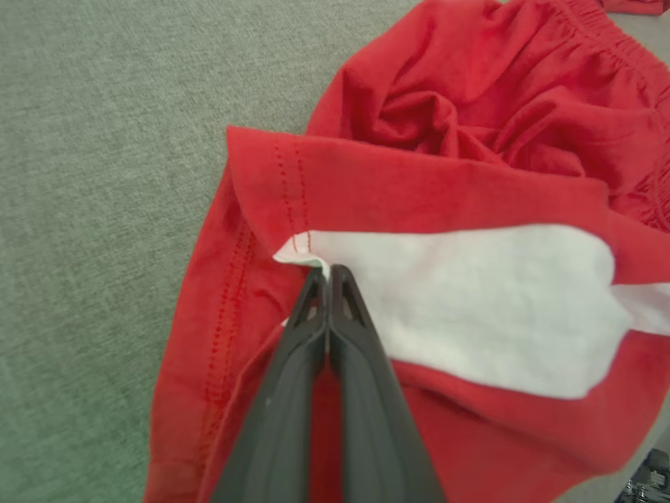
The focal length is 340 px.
Input: How far does the surface at column 637, row 116 lie from the point of view of this shot?
A: 33.0 cm
B: 20.0 cm
C: 7.3 cm
D: 12.1 cm
Output: D
Input: How far does the surface at column 123, row 163 lie from the point of view of this shot?
A: 10.6 cm
B: 4.9 cm
C: 2.3 cm
D: 22.8 cm
Output: A
Input: How far does the surface at column 63, row 405 lie from the point of view of this shot?
A: 3.8 cm
B: 8.4 cm
Output: B
Input: How far does the surface at column 379, row 190 lie from the point of view of this shot?
A: 2.5 cm
B: 9.5 cm
C: 4.8 cm
Output: B
